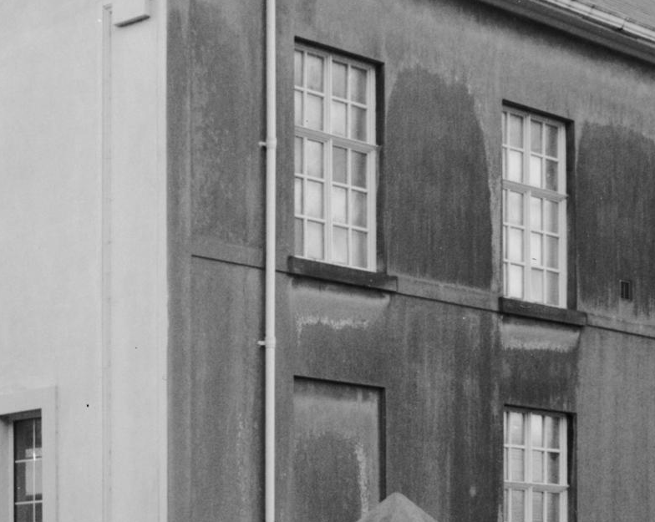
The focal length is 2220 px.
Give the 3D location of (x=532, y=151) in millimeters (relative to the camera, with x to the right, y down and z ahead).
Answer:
(1990, -1064, 21606)

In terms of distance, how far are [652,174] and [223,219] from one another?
665 centimetres

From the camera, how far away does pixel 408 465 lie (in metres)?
19.4

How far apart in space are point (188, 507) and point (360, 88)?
14.5ft

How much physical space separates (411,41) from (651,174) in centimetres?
415

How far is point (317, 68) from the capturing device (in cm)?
1921

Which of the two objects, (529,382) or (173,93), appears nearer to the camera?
(173,93)

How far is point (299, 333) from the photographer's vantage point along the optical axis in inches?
730

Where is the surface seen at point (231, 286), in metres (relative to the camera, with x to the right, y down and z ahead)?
(-0.78, 0.20, 17.93)

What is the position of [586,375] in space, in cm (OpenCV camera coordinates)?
(252, 111, 2177)

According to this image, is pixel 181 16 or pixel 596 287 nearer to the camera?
pixel 181 16

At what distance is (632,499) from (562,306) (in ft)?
6.80

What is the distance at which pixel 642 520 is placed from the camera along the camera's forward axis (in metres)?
22.2

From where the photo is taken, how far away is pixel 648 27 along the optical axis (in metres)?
22.5

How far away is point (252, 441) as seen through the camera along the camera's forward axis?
1795 cm

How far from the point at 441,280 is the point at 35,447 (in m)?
4.02

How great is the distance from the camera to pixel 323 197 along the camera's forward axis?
19.1m

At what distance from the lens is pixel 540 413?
21313mm

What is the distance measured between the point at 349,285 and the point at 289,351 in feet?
3.04

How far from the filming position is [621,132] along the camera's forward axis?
22.6 meters
